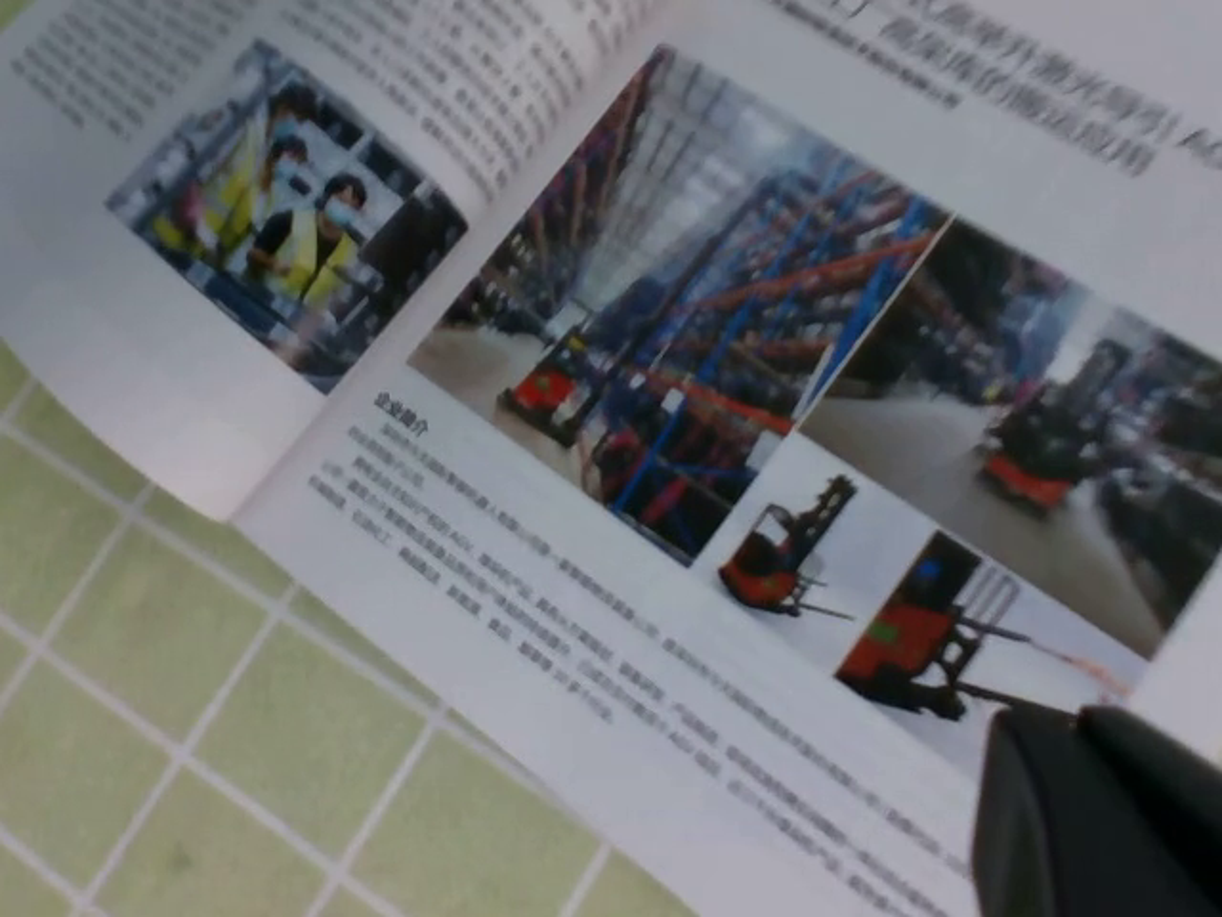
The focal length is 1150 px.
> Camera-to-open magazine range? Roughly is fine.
Roughly 28 cm.
